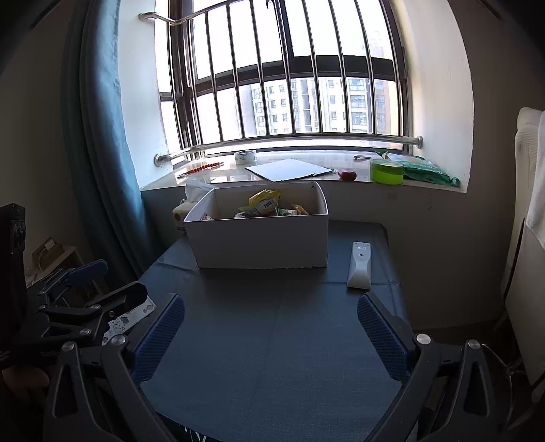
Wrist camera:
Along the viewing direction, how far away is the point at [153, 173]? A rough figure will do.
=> Its depth is about 85 centimetres.
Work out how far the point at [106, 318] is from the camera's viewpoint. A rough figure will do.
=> Estimated at 10 centimetres.
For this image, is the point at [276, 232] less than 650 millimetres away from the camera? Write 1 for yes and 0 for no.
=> 1
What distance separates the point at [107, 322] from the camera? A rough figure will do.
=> 10 centimetres from the camera.
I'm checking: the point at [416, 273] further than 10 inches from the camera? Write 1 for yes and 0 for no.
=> 1
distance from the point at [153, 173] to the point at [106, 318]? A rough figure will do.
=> 94 centimetres
